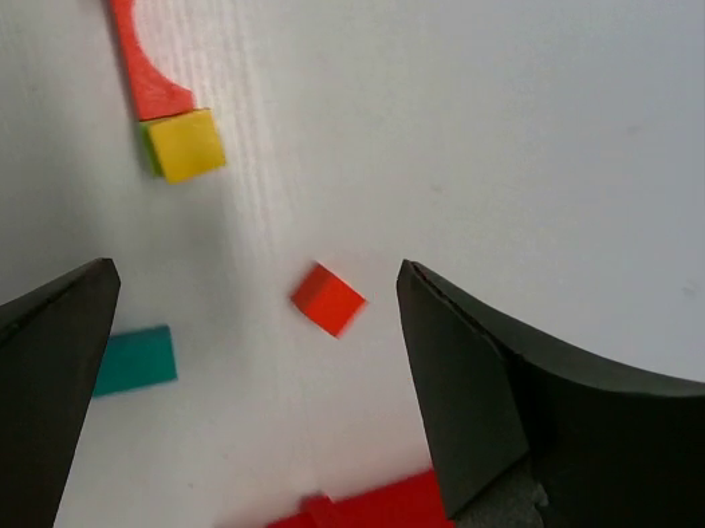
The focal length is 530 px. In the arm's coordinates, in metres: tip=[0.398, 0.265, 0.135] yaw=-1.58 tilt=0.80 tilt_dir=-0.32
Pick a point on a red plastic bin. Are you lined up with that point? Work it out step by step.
Red plastic bin: at (385, 507)
Spot straight below the gripper: (195, 216)
Offset right in the image ≈ 0.106 m
Offset up in the image ≈ -0.173 m
Image right, in the arm's axes = (cos(yaw), sin(yaw)) = (cos(-1.58), sin(-1.58)) = (-0.009, -1.000)
Image up, in the arm's axes = (-sin(yaw), cos(yaw)) = (1.000, -0.009)
Move = offset right × image right + offset up × image up = 0.106 × (-0.009, -1.000) + (-0.173) × (1.000, -0.009) = (-0.174, -0.104) m
New position = tip + move = (0.398, 0.265) + (-0.174, -0.104) = (0.224, 0.161) m
Length of the move = √((-0.174)² + (-0.104)²) = 0.203 m
Lined up (within 0.02 m)? 0.203 ≥ 0.02, so no
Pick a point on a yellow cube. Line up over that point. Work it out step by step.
Yellow cube: at (186, 142)
Spot straight below the gripper: (195, 216)
Offset right in the image ≈ -0.010 m
Offset up in the image ≈ 0.037 m
Image right, in the arm's axes = (cos(yaw), sin(yaw)) = (cos(-1.58), sin(-1.58)) = (-0.009, -1.000)
Image up, in the arm's axes = (-sin(yaw), cos(yaw)) = (1.000, -0.009)
Move = offset right × image right + offset up × image up = -0.010 × (-0.009, -1.000) + 0.037 × (1.000, -0.009) = (0.037, 0.010) m
New position = tip + move = (0.398, 0.265) + (0.037, 0.010) = (0.435, 0.275) m
Length of the move = √(0.037² + 0.010²) = 0.038 m
Lined up already (within 0.02 m)? 0.038 ≥ 0.02, so no
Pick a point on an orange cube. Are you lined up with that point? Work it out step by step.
Orange cube: at (330, 298)
Spot straight below the gripper: (195, 216)
Offset right in the image ≈ 0.063 m
Offset up in the image ≈ -0.040 m
Image right, in the arm's axes = (cos(yaw), sin(yaw)) = (cos(-1.58), sin(-1.58)) = (-0.009, -1.000)
Image up, in the arm's axes = (-sin(yaw), cos(yaw)) = (1.000, -0.009)
Move = offset right × image right + offset up × image up = 0.063 × (-0.009, -1.000) + (-0.040) × (1.000, -0.009) = (-0.041, -0.063) m
New position = tip + move = (0.398, 0.265) + (-0.041, -0.063) = (0.357, 0.202) m
Length of the move = √((-0.041)² + (-0.063)²) = 0.075 m
Lined up (within 0.02 m)? 0.075 ≥ 0.02, so no
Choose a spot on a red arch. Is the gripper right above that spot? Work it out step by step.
Red arch: at (152, 97)
Spot straight below the gripper: (195, 216)
Offset right in the image ≈ -0.022 m
Offset up in the image ≈ 0.056 m
Image right, in the arm's axes = (cos(yaw), sin(yaw)) = (cos(-1.58), sin(-1.58)) = (-0.009, -1.000)
Image up, in the arm's axes = (-sin(yaw), cos(yaw)) = (1.000, -0.009)
Move = offset right × image right + offset up × image up = -0.022 × (-0.009, -1.000) + 0.056 × (1.000, -0.009) = (0.056, 0.021) m
New position = tip + move = (0.398, 0.265) + (0.056, 0.021) = (0.454, 0.286) m
Length of the move = √(0.056² + 0.021²) = 0.060 m
Lined up (within 0.02 m)? 0.060 ≥ 0.02, so no
